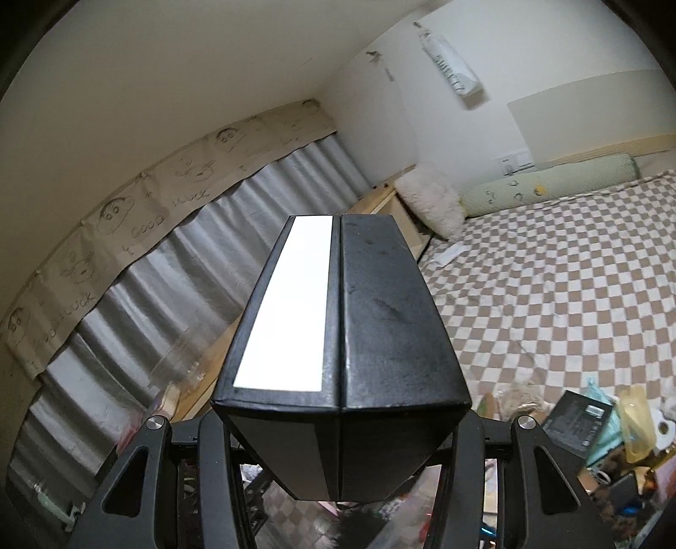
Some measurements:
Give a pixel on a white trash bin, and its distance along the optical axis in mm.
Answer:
I can't spot any white trash bin.
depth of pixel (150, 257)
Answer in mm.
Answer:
688mm
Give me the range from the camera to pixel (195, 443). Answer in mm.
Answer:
63mm
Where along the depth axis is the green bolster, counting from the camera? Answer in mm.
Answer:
713mm
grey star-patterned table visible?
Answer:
Nope
